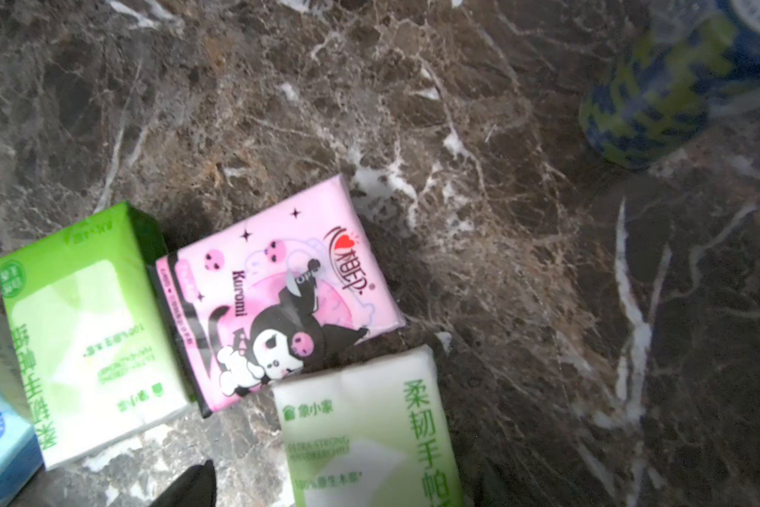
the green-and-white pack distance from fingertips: 9 millimetres
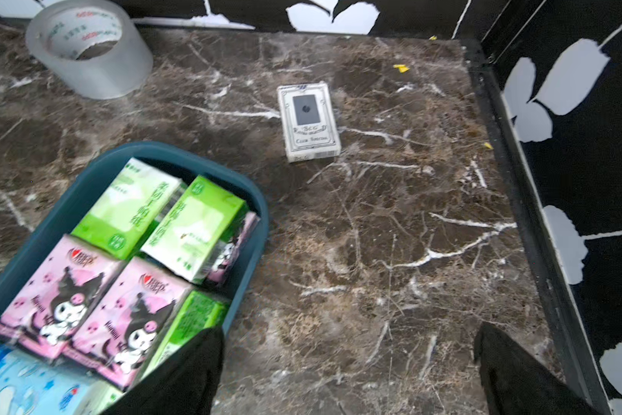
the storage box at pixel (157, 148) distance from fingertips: 238 millimetres
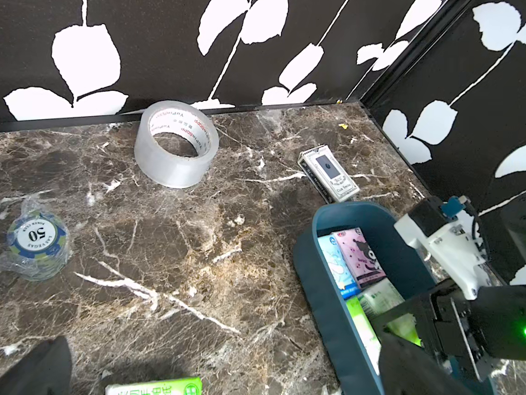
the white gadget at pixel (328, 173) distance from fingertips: 437 millimetres
